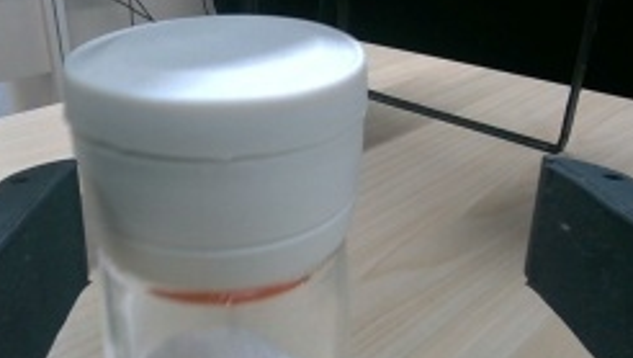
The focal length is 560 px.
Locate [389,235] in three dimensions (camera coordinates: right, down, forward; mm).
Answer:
(42, 33, 341)

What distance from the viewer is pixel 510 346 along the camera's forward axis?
26.1 centimetres

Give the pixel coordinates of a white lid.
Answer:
[220, 171]

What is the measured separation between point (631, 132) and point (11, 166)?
0.506 m

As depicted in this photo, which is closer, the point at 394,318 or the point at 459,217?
the point at 394,318

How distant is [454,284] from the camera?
0.300 metres

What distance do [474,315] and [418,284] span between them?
32 millimetres

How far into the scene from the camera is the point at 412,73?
0.655 m

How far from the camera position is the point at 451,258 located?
0.320m

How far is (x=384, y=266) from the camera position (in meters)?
0.312

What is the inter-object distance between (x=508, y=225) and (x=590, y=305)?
27.1 cm

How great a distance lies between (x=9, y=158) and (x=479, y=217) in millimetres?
348

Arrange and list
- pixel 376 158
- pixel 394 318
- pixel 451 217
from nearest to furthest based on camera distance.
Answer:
pixel 394 318, pixel 451 217, pixel 376 158

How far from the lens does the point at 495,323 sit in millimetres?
275

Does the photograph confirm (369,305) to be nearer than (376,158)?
Yes

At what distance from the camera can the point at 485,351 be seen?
257 millimetres

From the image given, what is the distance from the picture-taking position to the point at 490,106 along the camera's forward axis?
55.6 cm

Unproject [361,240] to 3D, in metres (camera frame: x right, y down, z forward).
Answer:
(0.025, 0.036, 0.334)
